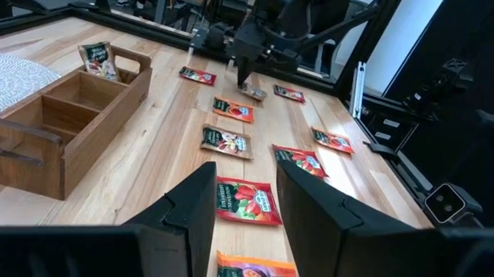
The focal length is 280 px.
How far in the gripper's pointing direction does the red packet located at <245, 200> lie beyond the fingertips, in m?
0.166 meters
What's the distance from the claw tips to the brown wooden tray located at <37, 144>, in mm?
188 millimeters
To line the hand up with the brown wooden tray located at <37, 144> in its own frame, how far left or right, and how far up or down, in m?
left by 0.156 meters and down by 0.031 meters
